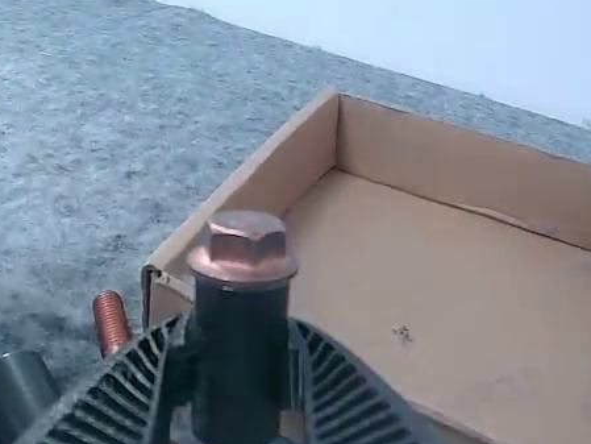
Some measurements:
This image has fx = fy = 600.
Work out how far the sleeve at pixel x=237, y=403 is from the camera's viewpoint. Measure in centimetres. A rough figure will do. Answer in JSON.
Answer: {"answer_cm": 12}
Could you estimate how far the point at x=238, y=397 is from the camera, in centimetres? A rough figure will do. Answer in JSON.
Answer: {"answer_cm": 12}
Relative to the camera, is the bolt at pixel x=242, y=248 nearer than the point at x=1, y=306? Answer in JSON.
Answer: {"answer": true}
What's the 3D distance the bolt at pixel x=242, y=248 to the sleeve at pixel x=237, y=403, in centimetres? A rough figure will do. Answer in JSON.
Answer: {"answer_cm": 3}
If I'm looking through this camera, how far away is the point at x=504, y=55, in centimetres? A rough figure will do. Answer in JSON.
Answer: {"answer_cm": 45}
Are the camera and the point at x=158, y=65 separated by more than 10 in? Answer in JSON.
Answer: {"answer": true}
